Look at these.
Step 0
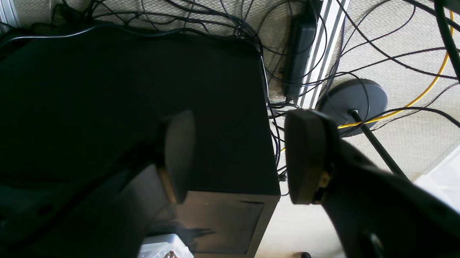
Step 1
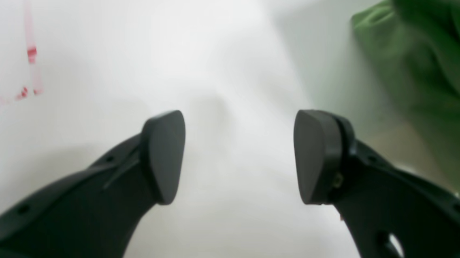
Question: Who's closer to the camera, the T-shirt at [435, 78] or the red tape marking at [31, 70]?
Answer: the T-shirt

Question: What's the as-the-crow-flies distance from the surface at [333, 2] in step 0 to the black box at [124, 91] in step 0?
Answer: 0.485 m

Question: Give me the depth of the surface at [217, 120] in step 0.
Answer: 0.311 m

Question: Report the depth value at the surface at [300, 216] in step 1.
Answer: 0.173 m

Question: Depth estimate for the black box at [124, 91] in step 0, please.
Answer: 0.350 m

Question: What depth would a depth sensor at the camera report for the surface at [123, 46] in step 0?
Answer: 0.469 m

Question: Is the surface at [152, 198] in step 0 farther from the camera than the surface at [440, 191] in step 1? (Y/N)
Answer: Y

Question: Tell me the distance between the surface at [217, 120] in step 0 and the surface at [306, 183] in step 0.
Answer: 0.234 m

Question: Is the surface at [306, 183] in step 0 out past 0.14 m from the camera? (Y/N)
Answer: N

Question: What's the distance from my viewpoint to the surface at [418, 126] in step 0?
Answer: 0.748 m

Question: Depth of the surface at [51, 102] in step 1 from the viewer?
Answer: 0.211 m

